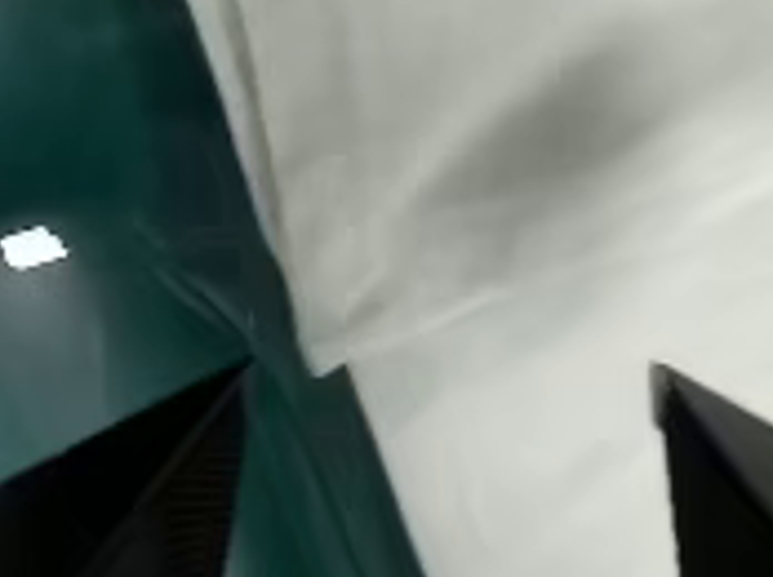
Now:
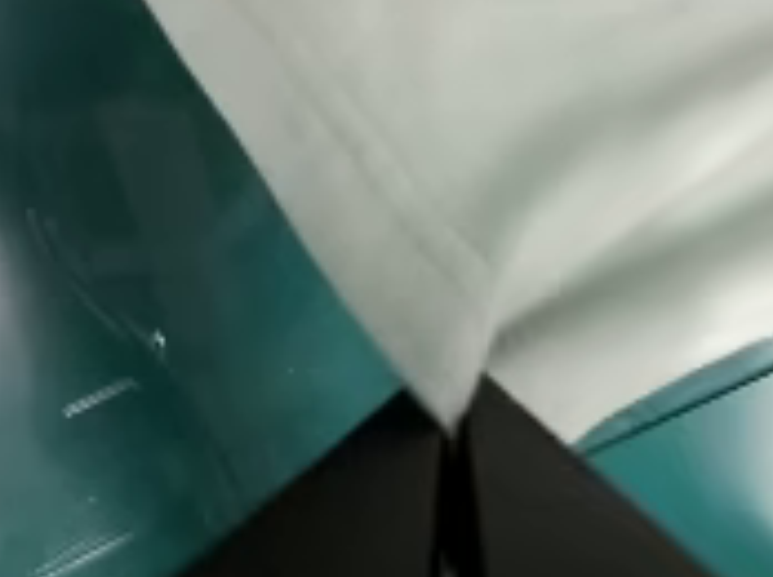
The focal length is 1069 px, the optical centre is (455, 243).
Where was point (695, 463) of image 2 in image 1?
out of view
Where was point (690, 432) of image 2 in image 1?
out of view
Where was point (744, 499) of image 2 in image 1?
out of view
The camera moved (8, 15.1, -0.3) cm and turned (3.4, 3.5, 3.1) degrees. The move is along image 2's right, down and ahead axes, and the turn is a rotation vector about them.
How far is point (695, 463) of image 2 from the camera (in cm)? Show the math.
Match in image 1: out of view, so can't triangulate
Depth by eye ≈ 39.7 cm
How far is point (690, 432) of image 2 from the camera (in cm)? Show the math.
Match in image 1: out of view, so can't triangulate
Depth by eye ≈ 39.1 cm
